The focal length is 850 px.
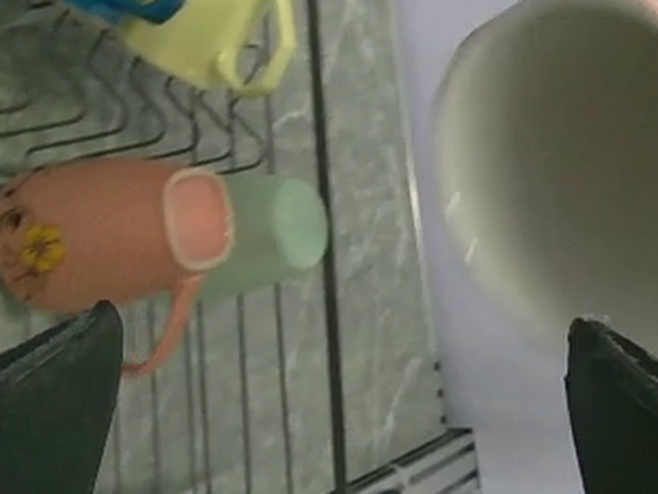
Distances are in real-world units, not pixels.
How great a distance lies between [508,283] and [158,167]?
0.246m

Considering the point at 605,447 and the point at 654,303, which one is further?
the point at 654,303

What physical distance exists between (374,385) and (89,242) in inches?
17.14

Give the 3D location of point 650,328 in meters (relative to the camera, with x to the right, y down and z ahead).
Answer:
(0.073, 0.019, 0.189)

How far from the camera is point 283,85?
719 millimetres

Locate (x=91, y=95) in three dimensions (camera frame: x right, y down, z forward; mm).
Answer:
(-148, -95, 537)

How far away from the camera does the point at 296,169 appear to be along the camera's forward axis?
724 millimetres

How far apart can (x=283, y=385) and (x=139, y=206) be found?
304 millimetres

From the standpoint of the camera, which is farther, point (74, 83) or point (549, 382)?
point (549, 382)

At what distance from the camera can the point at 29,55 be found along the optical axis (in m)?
0.500

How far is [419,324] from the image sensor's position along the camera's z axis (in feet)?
2.903

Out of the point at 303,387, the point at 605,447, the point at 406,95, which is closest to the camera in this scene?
the point at 605,447

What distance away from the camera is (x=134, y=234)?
0.399 meters

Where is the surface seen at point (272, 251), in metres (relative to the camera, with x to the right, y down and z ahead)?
(-0.030, 0.002, 0.463)

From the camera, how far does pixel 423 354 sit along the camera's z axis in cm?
88.2

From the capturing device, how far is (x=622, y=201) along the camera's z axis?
0.200m

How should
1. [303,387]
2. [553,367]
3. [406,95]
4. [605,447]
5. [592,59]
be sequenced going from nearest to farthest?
[605,447] < [592,59] < [303,387] < [553,367] < [406,95]

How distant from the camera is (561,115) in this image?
0.193 m

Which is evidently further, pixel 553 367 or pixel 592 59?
pixel 553 367

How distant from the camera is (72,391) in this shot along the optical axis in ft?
0.422

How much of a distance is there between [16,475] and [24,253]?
0.330 metres

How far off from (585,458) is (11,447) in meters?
0.086

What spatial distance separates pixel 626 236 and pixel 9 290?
0.363 metres
